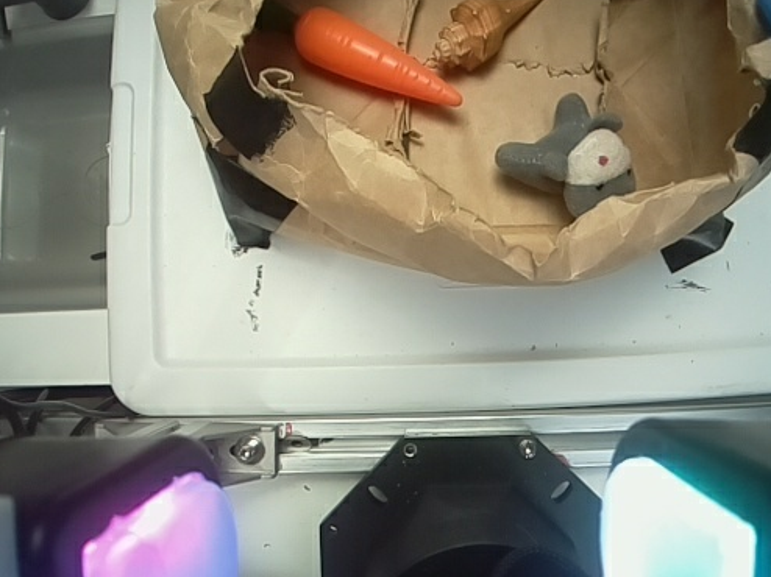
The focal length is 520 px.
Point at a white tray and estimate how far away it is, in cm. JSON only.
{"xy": [472, 328], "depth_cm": 27.6}
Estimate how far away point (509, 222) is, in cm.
27.5
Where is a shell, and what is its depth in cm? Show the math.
Position in the image: (483, 24)
Edge pixels: (462, 2), (503, 38)
Apparent size = √((503 − 462)² + (38 − 2)²) = 55 px
True size ≈ 2.8 cm
Distance from the camera = focal length × true size ÷ apparent size = 520 × 2.8 ÷ 55 = 26.5 cm
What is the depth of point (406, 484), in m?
0.26
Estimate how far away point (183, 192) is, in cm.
28.6
